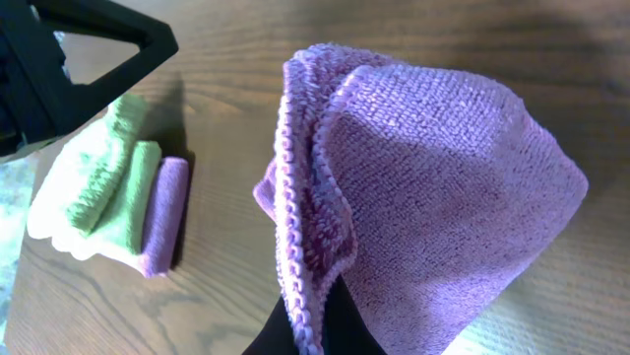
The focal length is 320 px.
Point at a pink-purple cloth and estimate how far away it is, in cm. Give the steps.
Pixel: (169, 190)
Edges: (146, 277), (179, 158)
Span in pixels = √((179 - 146)² + (277 - 158)²) = 123 px
True span ≈ 11.9 cm
Distance from the camera = focal length · true span / span in pixels = 320 · 11.9 / 123 = 31.0 cm
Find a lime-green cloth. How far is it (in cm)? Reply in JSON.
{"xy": [114, 238], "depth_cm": 29.3}
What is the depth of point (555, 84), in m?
0.163
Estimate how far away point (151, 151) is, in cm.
31.9
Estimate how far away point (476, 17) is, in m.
0.190
